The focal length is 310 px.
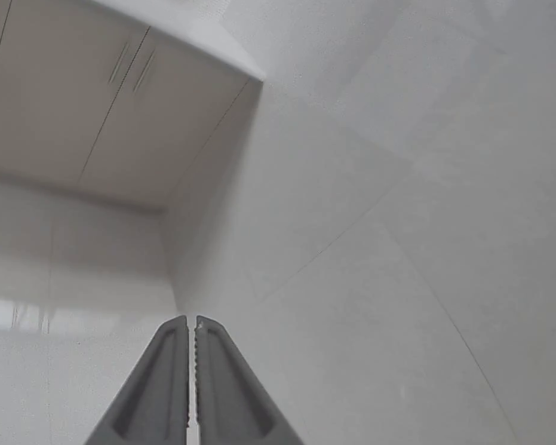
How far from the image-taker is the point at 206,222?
1.077 meters

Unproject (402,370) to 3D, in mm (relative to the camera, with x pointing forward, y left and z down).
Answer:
(586, -245, 281)

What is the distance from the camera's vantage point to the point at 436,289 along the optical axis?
567 millimetres

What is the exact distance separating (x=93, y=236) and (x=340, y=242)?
2.948 ft

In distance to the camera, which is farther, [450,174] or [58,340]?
[58,340]

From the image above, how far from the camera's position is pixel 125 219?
121.9 centimetres

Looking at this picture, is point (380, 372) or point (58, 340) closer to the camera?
point (380, 372)

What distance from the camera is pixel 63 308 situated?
0.815 metres

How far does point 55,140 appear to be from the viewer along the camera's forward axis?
31.04 inches

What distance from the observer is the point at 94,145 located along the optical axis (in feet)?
2.853

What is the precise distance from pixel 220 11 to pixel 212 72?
51.9 centimetres

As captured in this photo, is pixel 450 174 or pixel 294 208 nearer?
pixel 450 174

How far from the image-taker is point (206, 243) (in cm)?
106.1

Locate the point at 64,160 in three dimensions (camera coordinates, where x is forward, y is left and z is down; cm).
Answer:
(86.3, 71.4, -19.0)

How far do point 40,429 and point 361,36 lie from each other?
50.99 inches

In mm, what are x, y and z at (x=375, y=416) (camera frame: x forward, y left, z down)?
(599, -212, 386)

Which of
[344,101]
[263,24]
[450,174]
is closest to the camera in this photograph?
[450,174]

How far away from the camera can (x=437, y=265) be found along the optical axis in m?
0.573

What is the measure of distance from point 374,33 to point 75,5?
0.760m

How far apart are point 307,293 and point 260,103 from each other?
0.589 m

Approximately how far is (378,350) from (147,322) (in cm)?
76.2

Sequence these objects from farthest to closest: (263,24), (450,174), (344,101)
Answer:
1. (263,24)
2. (344,101)
3. (450,174)

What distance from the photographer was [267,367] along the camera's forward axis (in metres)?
0.804
